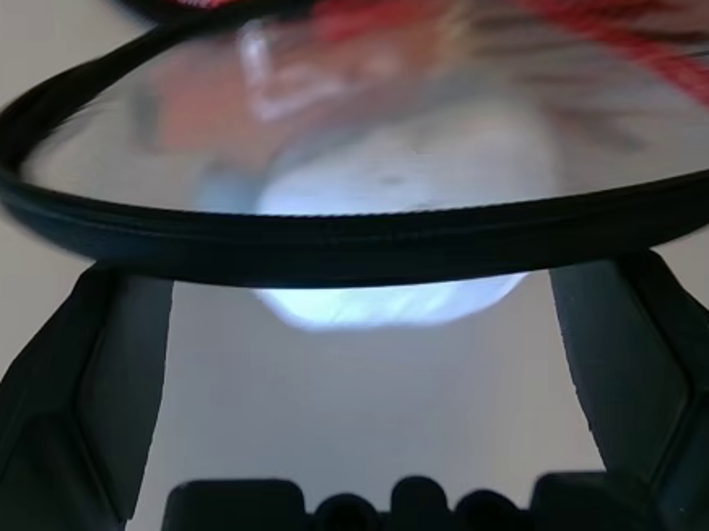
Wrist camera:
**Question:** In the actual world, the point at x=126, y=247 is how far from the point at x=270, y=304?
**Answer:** ~10.9 cm

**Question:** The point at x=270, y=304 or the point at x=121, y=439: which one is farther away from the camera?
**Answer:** The point at x=270, y=304

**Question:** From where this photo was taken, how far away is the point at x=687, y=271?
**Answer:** ~20.6 cm

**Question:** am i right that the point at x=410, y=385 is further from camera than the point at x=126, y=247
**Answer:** Yes

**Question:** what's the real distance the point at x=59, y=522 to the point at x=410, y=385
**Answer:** ~12.7 cm

